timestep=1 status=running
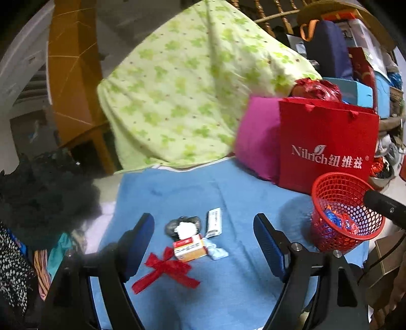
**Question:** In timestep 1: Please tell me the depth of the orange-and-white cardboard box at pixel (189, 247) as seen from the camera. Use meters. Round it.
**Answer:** 0.37 meters.

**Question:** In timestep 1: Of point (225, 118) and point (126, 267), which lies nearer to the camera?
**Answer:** Point (126, 267).

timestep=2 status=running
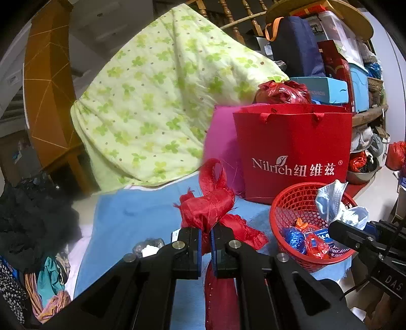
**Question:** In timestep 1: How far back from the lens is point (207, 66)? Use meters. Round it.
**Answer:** 0.93 meters.

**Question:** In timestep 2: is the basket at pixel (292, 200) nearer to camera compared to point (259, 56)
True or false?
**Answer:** True.

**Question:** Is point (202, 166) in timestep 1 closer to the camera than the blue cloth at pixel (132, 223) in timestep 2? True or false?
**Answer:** False.

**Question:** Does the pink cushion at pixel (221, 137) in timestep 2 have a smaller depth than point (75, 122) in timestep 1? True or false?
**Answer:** True.

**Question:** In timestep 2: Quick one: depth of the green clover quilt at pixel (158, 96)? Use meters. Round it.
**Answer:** 0.98 meters.

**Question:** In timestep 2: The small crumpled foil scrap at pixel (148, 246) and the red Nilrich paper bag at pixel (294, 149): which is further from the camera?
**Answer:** The small crumpled foil scrap.

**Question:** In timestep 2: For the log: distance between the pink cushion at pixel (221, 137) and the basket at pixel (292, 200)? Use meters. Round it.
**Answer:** 0.39 meters.

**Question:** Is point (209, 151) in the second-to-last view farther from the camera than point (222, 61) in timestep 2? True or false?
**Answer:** True.

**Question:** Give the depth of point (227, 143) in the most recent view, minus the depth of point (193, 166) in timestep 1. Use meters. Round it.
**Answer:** -0.36 meters.

